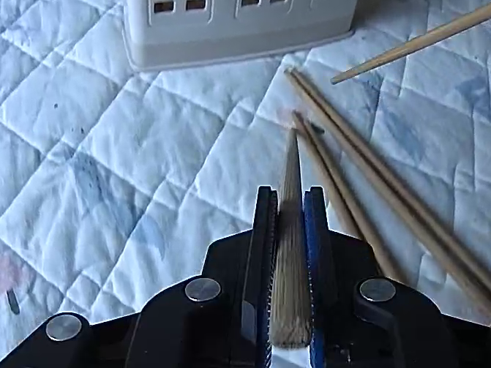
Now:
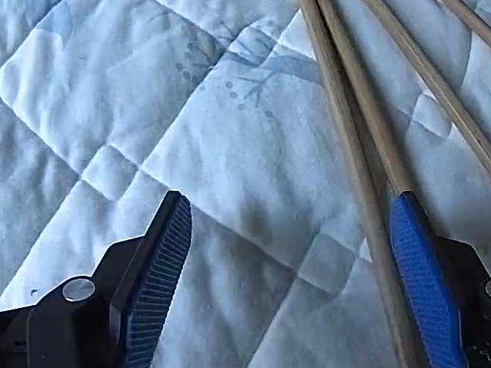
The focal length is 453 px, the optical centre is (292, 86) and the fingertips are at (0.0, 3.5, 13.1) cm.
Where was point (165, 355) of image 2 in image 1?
out of view
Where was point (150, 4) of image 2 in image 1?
[219, 214]
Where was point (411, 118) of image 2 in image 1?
[419, 275]
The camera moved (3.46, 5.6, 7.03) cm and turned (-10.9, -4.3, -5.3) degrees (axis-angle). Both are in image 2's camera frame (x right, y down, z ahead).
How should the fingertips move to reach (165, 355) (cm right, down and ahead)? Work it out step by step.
In image 1: out of view, so can't triangulate
Depth: about 11.1 cm
Right of the camera: about -3.7 cm
Down from the camera: about 7.8 cm
Offset = (right, down, depth) - fingertips = (-3.7, 7.8, 11.1) - (0.0, 3.5, 13.1) = (-3.7, 4.3, -2.0) cm
If I closed now, would that point be between the fingertips? no
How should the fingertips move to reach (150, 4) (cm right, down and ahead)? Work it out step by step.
In image 1: (219, 214)
Lens distortion: too large to triangulate
Depth: about 18.7 cm
Right of the camera: about -6.2 cm
Down from the camera: about -3.6 cm
Offset = (right, down, depth) - fingertips = (-6.2, -3.6, 18.7) - (0.0, 3.5, 13.1) = (-6.2, -7.1, 5.6) cm
If I closed now, would that point be between the fingertips? no
